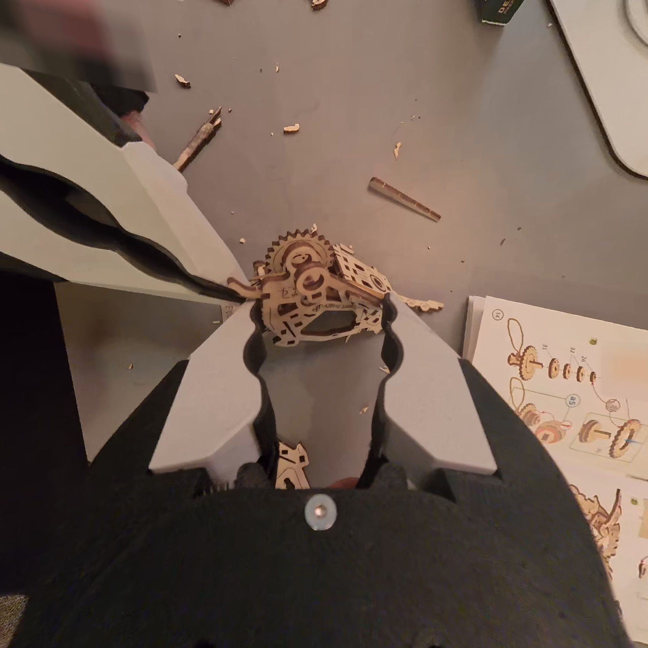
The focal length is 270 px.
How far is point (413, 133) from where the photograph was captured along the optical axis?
19.1cm

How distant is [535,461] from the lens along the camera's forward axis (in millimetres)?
62

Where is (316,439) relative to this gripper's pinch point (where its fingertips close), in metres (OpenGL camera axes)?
(-0.005, -0.087, -0.017)

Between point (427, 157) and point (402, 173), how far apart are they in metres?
0.02

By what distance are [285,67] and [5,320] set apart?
0.26 m

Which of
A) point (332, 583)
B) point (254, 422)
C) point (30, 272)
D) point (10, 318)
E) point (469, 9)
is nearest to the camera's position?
point (332, 583)

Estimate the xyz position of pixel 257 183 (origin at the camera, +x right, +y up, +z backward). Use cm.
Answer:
(-4.6, 9.7, -18.8)

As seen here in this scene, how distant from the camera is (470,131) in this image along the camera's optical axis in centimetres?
19.0

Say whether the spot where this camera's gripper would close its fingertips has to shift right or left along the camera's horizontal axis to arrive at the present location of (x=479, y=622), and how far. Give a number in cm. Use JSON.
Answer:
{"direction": "right", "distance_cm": 2.1}

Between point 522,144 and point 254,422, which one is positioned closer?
point 254,422

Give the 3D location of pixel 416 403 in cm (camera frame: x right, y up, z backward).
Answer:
(2.6, -2.2, -7.5)

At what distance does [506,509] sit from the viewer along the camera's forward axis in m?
0.05

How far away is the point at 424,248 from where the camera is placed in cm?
18.2

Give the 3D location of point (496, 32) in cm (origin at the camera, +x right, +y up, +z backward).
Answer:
(12.5, 21.2, -19.8)

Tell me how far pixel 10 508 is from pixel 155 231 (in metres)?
0.22

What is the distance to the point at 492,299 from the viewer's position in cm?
15.7

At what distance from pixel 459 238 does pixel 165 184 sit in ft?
0.56

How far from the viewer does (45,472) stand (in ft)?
0.56

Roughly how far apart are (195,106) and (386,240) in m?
0.17

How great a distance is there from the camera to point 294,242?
126mm

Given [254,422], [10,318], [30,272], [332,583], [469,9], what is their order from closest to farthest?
[332,583] → [254,422] → [30,272] → [10,318] → [469,9]

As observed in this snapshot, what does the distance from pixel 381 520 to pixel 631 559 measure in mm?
218

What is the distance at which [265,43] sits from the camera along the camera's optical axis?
0.20 metres

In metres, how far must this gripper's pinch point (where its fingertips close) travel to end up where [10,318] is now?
0.21

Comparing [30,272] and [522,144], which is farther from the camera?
[522,144]

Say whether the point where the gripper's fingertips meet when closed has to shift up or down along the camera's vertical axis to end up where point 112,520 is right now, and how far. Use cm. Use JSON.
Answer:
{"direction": "down", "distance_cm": 5.2}

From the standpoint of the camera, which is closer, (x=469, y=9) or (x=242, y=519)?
(x=242, y=519)
